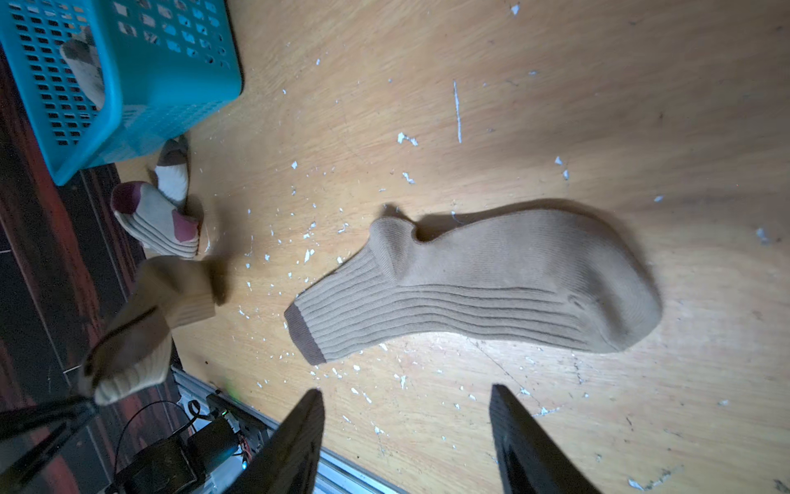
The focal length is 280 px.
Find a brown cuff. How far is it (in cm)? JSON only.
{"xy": [297, 328], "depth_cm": 30.5}
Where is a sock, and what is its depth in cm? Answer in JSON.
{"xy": [539, 276], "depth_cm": 15.8}
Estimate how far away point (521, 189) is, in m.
0.153
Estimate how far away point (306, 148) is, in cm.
23.8
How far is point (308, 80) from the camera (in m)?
0.219
